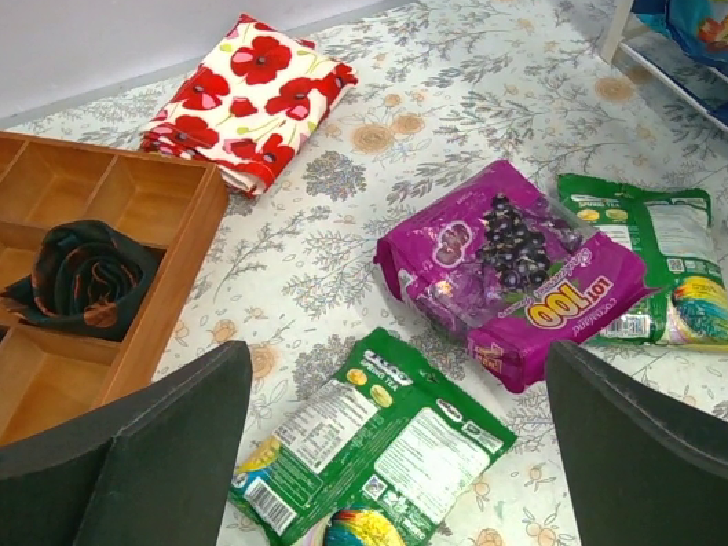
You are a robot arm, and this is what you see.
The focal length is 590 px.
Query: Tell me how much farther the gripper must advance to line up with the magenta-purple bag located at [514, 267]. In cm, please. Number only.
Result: 20.1
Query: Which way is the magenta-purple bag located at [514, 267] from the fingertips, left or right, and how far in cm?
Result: 7.8 to the right
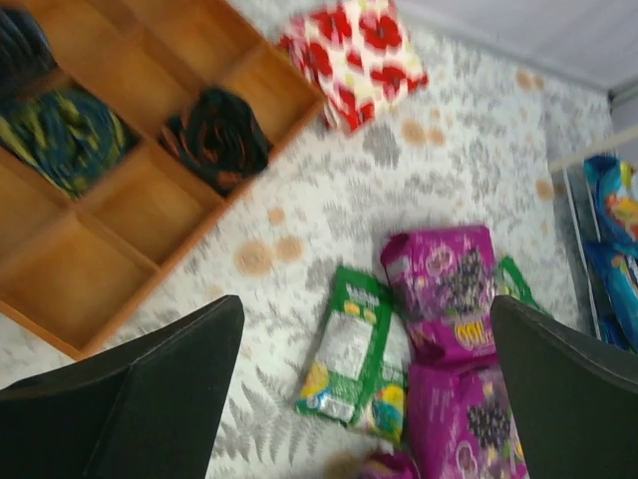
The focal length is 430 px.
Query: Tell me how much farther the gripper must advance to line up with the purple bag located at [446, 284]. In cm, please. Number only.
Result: 20.0
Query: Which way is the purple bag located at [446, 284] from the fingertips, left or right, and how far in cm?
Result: 8.4 to the right
